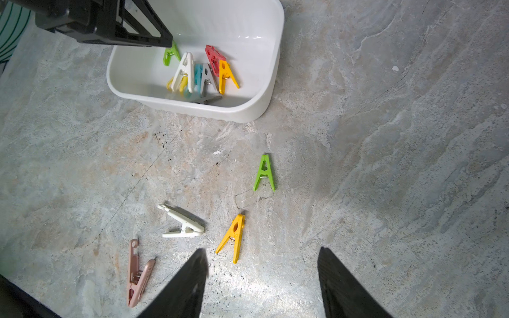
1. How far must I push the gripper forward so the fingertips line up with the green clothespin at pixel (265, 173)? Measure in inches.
5.7 inches
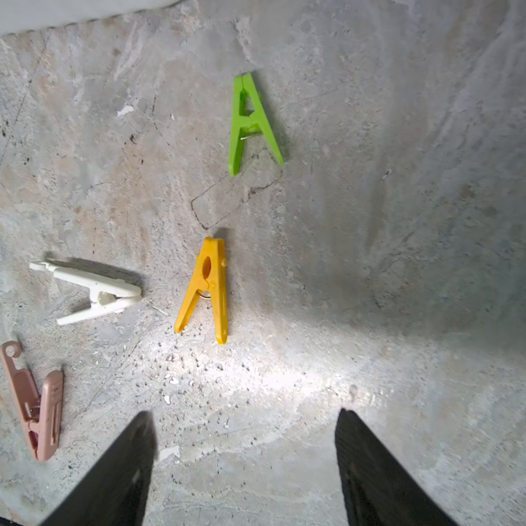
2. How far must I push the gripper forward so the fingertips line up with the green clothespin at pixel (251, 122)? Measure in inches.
4.2 inches
